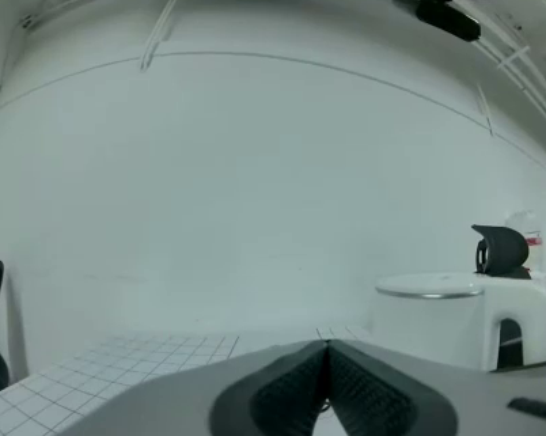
Input: Now determine: point (360,380) or point (345,79), which is farther from the camera?
1. point (345,79) 2. point (360,380)
Output: 1. point (345,79)
Input: Depth estimate for point (371,69), please.
1. 1494mm 2. 947mm 3. 2356mm 4. 601mm
Output: 2. 947mm
Input: Estimate the real-world distance between point (345,79) and point (287,61).
1. 144mm 2. 304mm 3. 640mm 4. 68mm
Output: 2. 304mm
Input: How much distance separates the camera from point (198,178)?
1. 530mm 2. 768mm
Output: 2. 768mm
Input: Check whether the distance from the camera to point (228,254) exceeds 400mm.
1. Yes 2. No
Output: 1. Yes
Input: please estimate depth for point (152,235)
1. 1171mm 2. 1908mm 3. 718mm
Output: 3. 718mm
Input: From the camera, how far is point (287,61)?
1. 1789mm 2. 462mm 3. 909mm
Output: 3. 909mm
